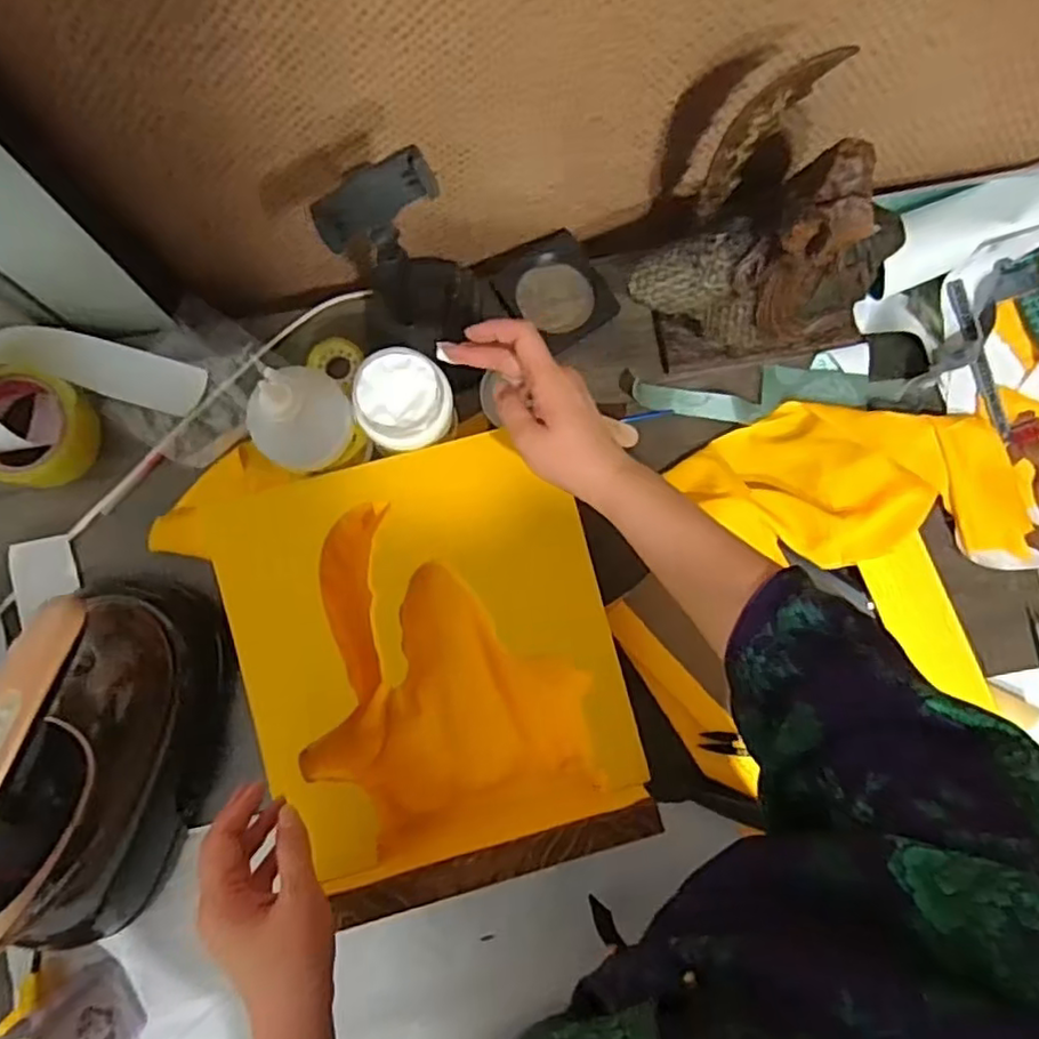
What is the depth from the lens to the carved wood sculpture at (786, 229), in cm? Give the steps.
Opposite edges: (856, 47), (674, 324)
True span parallel to the image plane ~ 26.3 cm
Apparent span = sqrt((856 - 674)**2 + (324 - 47)**2) = 331 px
Focal length ~ 710 px
Distance = focal length * true span / apparent span = 710 * 26.3 / 331 = 56.4 cm
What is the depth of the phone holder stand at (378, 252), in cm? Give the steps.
Opposite edges: (354, 167), (441, 341)
True span parallel to the image plane ~ 15.0 cm
Apparent span = sqrt((441 - 354)**2 + (341 - 167)**2) = 195 px
Distance = focal length * true span / apparent span = 710 * 15.0 / 195 = 54.6 cm
